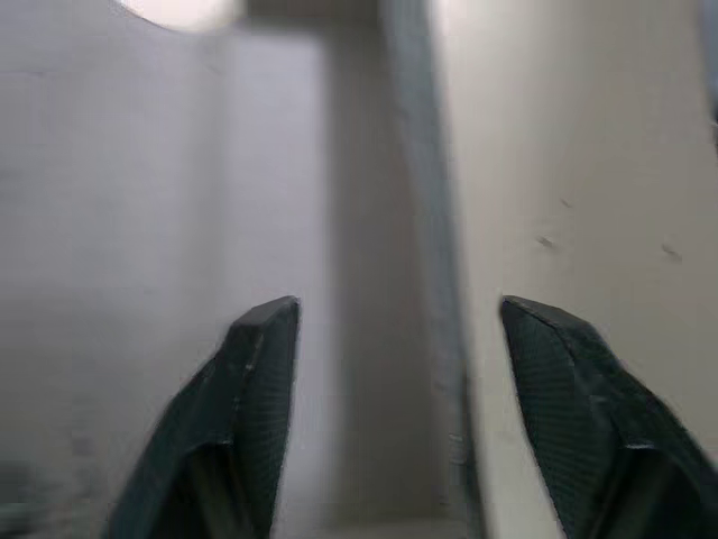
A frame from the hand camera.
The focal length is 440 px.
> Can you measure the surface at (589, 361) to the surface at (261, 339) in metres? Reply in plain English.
About 0.054 meters apart.
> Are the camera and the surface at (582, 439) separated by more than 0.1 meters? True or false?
False.
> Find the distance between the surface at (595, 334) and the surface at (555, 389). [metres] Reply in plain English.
About 0.012 meters, straight-line.
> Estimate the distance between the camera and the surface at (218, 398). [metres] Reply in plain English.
Close to 0.066 meters.
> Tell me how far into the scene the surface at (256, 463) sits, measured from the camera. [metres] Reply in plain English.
I'd say 0.070 meters.
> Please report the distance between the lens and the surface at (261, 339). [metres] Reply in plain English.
That's 0.076 meters.
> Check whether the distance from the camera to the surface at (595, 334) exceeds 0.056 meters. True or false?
True.
